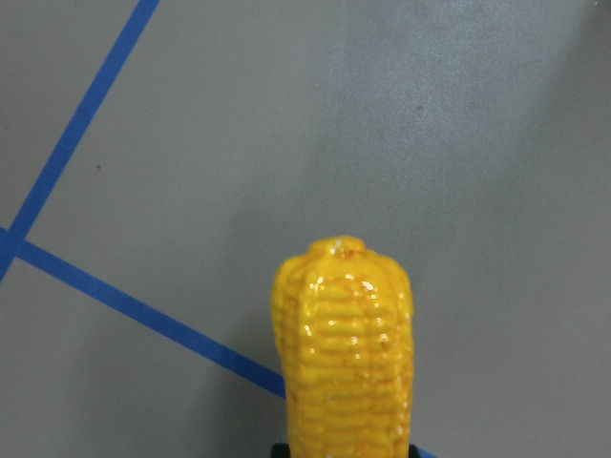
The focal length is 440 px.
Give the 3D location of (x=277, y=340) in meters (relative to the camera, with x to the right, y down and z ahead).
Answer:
(-0.009, 0.034, 0.134)

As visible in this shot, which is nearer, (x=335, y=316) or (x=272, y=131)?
(x=335, y=316)

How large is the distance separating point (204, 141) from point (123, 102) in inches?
1.88

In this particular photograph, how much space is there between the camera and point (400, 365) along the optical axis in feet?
0.399

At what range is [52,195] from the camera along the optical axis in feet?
0.756

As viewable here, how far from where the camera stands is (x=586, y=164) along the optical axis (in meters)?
0.233

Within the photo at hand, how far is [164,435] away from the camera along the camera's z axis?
0.228 metres

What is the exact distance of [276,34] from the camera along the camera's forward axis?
234 millimetres

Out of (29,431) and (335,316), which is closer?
(335,316)

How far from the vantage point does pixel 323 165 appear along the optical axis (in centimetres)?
23.2

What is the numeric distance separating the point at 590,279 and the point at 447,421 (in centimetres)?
10.6

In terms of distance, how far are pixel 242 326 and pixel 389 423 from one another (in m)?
0.123

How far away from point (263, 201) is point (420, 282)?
0.092m

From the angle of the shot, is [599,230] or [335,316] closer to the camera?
[335,316]

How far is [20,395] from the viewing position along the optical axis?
228 millimetres

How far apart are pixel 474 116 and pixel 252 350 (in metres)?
0.170

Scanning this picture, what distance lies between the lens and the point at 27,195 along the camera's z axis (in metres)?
0.230

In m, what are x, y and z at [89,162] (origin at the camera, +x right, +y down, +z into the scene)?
(-0.114, -0.034, 0.231)

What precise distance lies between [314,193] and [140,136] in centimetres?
9.6

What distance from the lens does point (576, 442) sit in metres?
0.229

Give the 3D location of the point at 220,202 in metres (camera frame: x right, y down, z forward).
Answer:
(-0.045, -0.013, 0.231)
